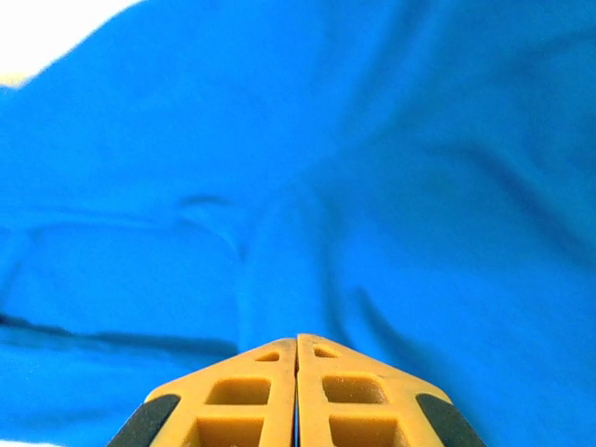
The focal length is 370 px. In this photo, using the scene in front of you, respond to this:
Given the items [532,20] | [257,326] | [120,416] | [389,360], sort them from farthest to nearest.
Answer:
[120,416]
[257,326]
[389,360]
[532,20]

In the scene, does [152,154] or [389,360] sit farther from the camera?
[152,154]

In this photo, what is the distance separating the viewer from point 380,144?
0.159 m

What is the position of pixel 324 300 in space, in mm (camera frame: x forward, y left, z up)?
(173, -14, -37)

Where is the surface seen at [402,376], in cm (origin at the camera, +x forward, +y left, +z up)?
(7.0, -2.1, -3.0)

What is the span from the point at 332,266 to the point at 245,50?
0.368 feet

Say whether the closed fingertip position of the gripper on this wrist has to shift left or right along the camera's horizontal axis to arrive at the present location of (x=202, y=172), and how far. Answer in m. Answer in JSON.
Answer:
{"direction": "left", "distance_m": 0.049}

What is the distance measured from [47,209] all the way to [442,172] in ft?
0.775

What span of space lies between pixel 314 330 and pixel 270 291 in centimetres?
2.9

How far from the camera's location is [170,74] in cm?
19.3

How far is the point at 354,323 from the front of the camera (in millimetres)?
169

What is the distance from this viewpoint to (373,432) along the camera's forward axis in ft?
0.197

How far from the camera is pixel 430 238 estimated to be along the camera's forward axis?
154mm

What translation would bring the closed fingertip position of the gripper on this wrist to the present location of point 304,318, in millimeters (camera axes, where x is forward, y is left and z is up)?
(84, -4, -13)

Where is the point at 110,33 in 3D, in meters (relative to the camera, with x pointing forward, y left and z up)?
(0.203, 0.104, 0.105)

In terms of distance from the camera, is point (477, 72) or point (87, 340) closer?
point (477, 72)

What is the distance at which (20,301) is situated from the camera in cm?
25.4

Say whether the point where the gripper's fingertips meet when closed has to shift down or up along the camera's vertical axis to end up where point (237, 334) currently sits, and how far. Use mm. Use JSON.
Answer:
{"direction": "down", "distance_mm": 26}

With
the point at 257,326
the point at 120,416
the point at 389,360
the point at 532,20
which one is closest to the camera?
the point at 532,20

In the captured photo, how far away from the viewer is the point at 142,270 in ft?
0.697

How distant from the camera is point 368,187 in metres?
0.162

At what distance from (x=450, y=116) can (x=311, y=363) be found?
0.117 metres

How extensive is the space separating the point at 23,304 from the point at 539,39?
12.94 inches

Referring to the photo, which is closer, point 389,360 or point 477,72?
point 477,72

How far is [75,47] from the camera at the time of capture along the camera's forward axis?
212 mm

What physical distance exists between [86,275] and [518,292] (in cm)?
23.5

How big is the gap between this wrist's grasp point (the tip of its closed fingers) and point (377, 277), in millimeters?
79
